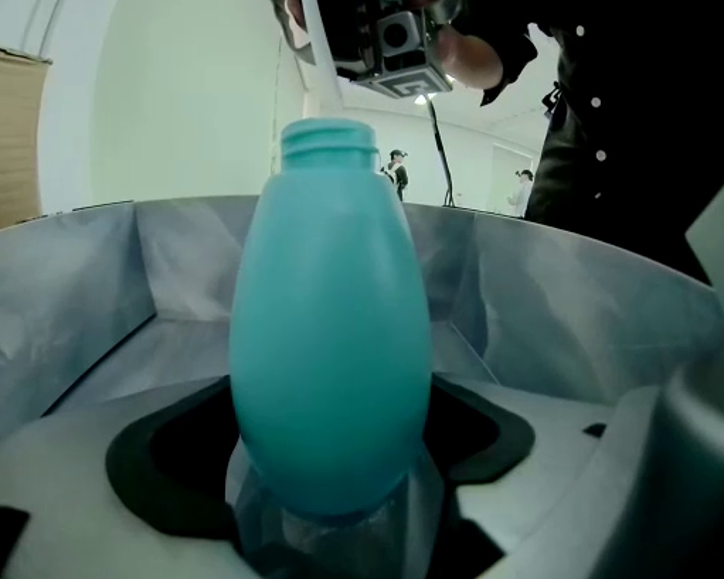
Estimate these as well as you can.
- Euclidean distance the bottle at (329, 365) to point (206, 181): 101.6 centimetres.
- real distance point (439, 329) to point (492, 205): 436.2 centimetres.
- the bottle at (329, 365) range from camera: 5.1 centimetres.
